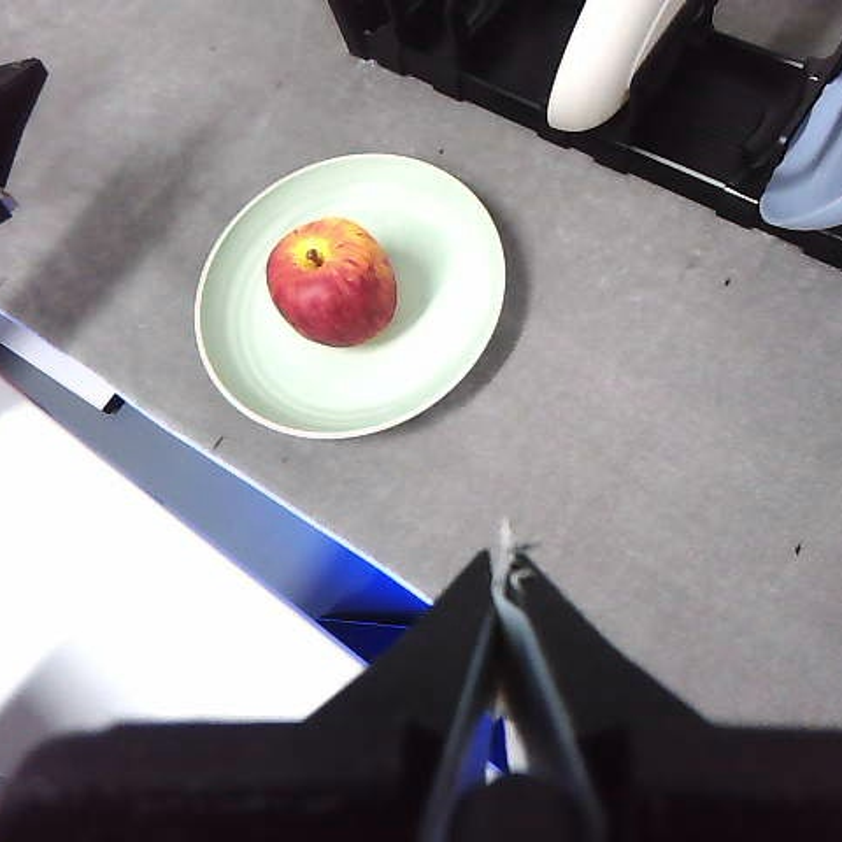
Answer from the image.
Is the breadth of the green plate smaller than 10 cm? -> No.
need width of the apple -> 6.9 cm.
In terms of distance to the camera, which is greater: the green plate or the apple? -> The green plate.
